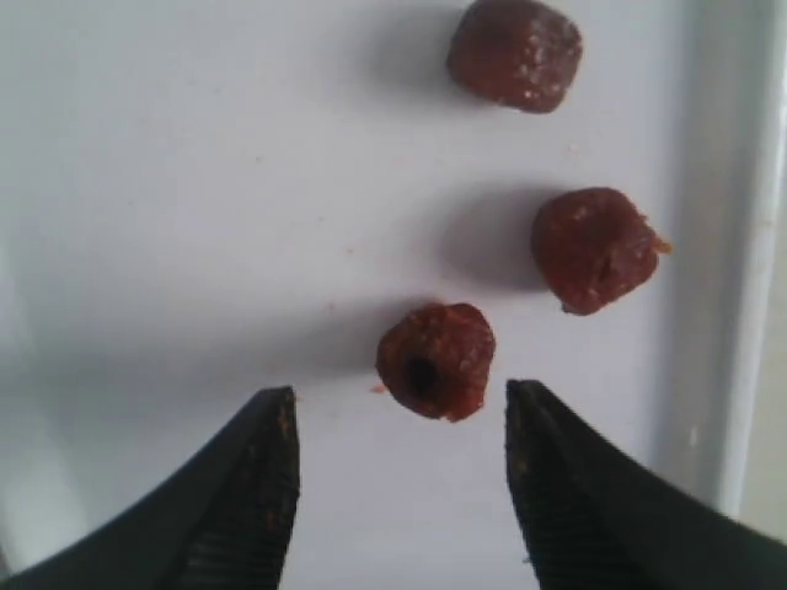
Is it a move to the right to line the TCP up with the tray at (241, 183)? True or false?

False.

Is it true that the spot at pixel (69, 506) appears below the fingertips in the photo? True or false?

True.

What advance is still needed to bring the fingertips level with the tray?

3.6 centimetres.

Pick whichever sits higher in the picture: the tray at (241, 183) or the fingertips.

The tray at (241, 183).

